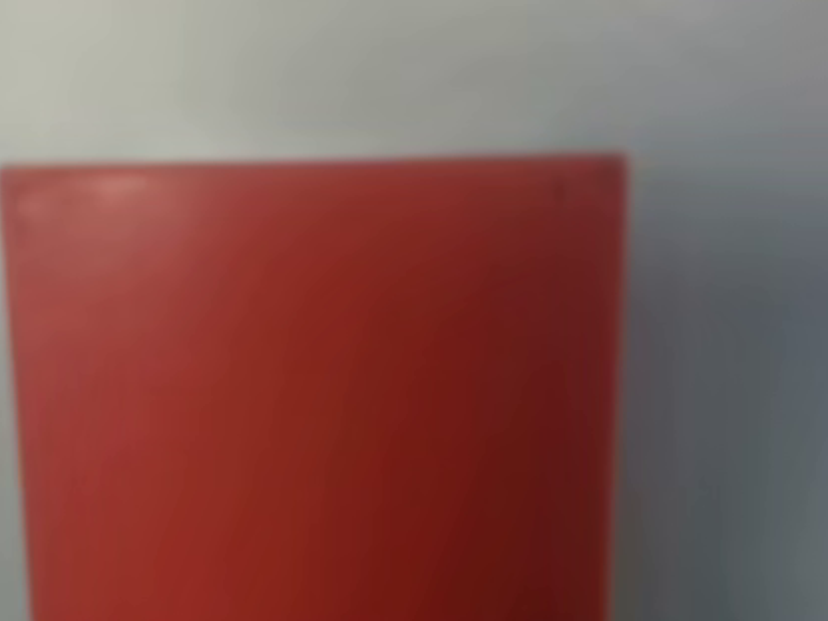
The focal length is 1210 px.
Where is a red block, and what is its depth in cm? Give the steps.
Position in the image: (315, 387)
Endpoints: (22, 451), (611, 448)
Apparent size = √((611 − 22)² + (451 − 448)²) = 589 px
Actual size ≈ 4.2 cm
Distance from the camera = focal length × actual size ÷ apparent size = 1210 × 4.2 ÷ 589 = 8.6 cm
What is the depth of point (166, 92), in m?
0.120
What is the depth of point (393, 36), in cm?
11.9
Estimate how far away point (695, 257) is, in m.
0.122
